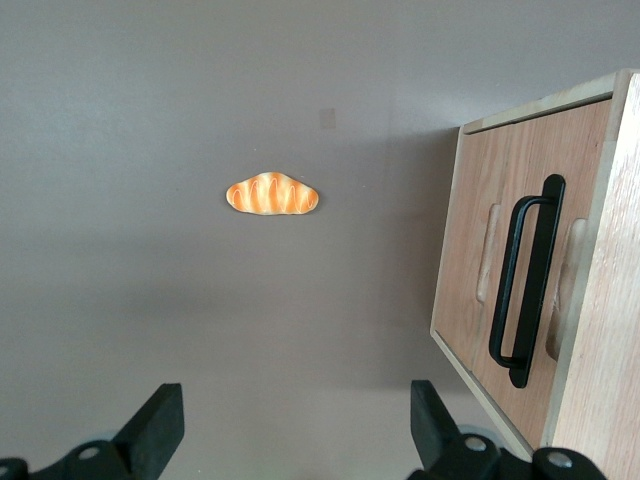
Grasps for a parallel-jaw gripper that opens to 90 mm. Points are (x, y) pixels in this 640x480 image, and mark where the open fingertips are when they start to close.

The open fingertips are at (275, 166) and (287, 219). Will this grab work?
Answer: Yes

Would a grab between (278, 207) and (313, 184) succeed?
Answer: No

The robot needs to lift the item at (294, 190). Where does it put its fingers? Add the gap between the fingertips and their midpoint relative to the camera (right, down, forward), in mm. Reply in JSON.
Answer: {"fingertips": [[273, 166], [274, 219]], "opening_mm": 81, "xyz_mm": [-76, -80, 597]}

